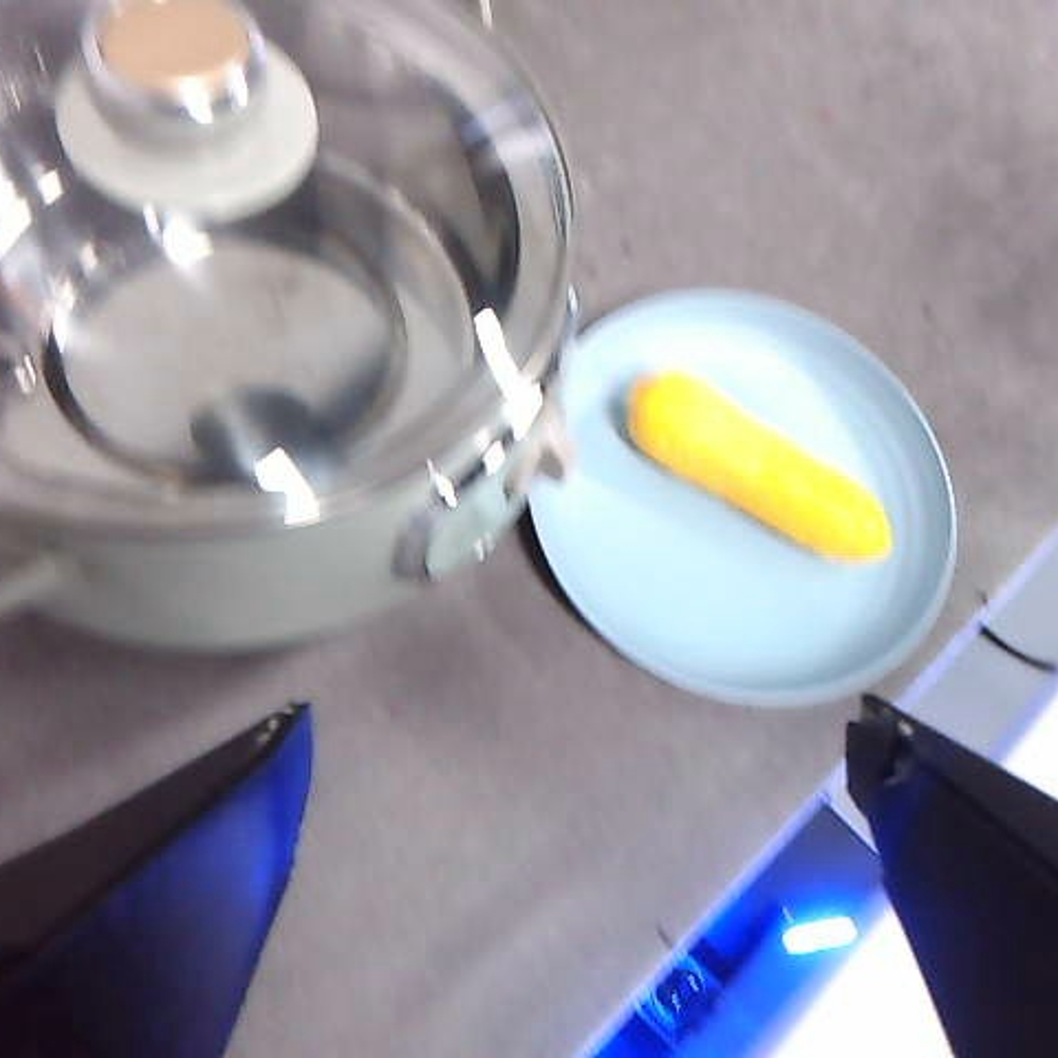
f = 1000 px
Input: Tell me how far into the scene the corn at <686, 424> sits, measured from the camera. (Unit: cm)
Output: The depth is 42.4 cm.
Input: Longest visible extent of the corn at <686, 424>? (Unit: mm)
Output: 130 mm.
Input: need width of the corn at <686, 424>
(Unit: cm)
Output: I'd put it at 3.6 cm.
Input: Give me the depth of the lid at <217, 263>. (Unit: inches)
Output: 15.7 in or so.
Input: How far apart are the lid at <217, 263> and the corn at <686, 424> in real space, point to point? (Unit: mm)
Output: Close to 200 mm.
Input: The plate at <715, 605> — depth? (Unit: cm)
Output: 43.2 cm.
